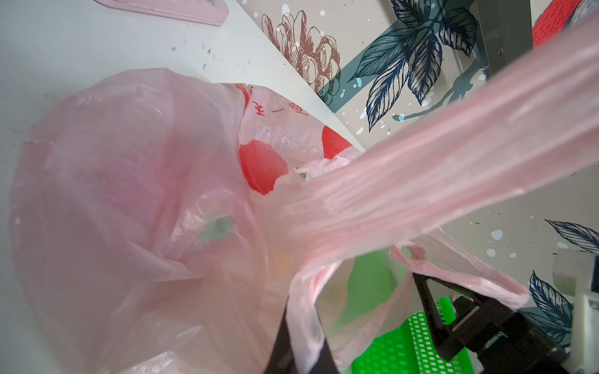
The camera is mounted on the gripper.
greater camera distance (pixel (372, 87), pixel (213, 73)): Pixel (372, 87)
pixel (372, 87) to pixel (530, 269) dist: 0.690 m
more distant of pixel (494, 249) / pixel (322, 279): Pixel (494, 249)
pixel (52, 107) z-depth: 0.154 m
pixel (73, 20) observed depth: 0.194 m
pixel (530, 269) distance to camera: 0.622 m
